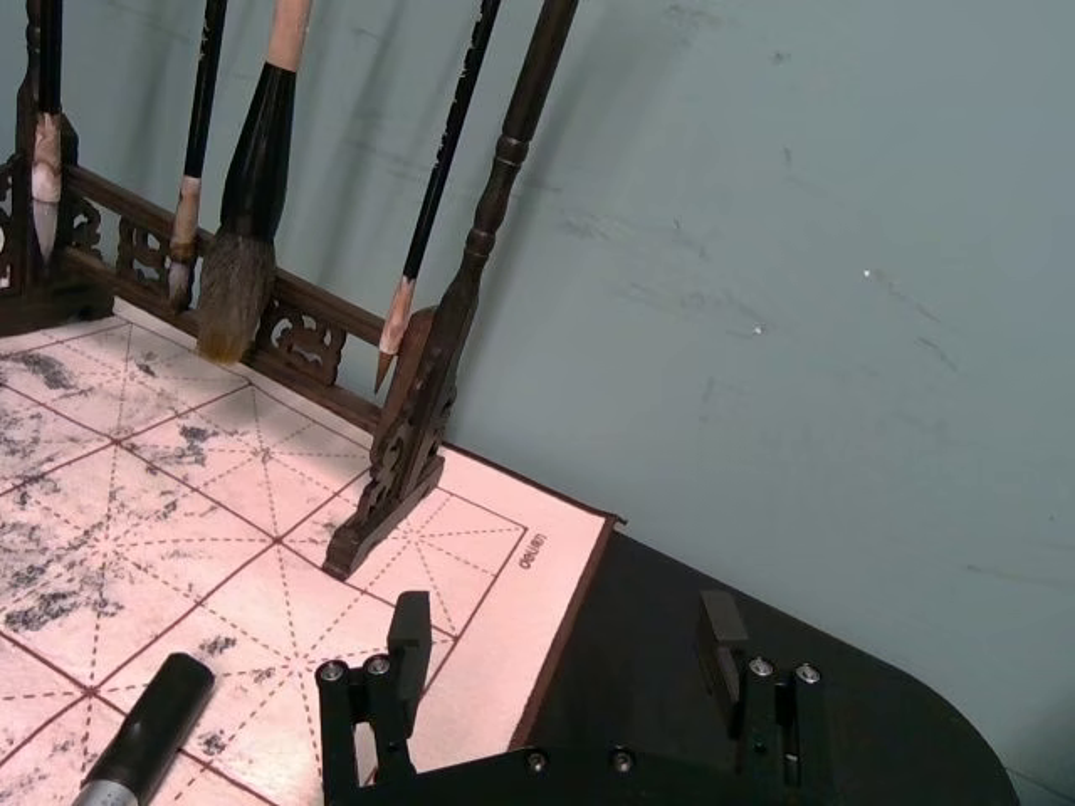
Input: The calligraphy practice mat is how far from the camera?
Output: 12.2 inches.
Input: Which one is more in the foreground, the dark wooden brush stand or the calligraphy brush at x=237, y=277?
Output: The calligraphy brush.
